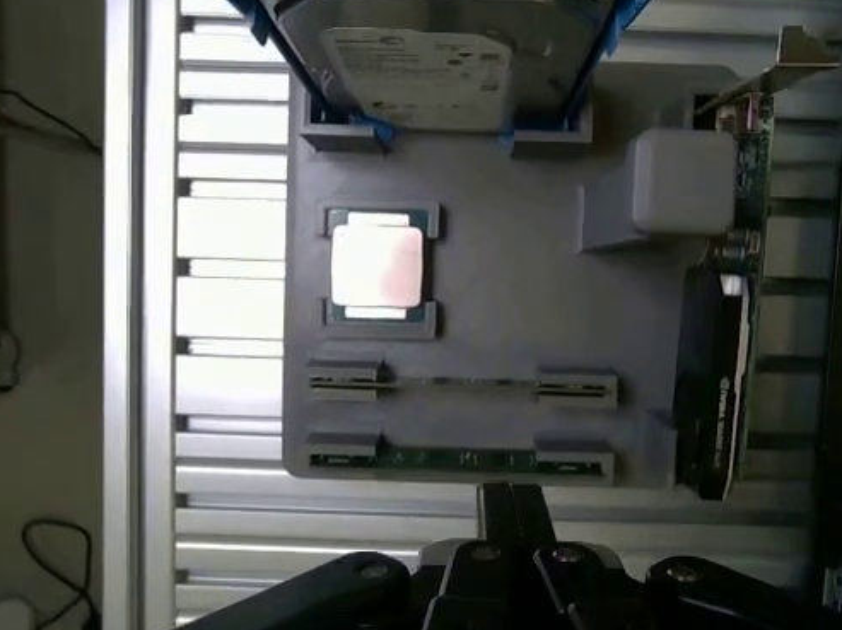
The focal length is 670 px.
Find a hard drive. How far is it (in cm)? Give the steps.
Location: (419, 24)
Edge pixels: (240, 8), (625, 26)
Apparent size = √((625 − 240)² + (26 − 8)²) = 385 px
True size ≈ 11.2 cm
Depth = focal length × true size / apparent size = 670 × 11.2 / 385 = 19.5 cm
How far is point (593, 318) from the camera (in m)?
0.328
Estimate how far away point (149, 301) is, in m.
0.341
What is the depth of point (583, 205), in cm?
32.5
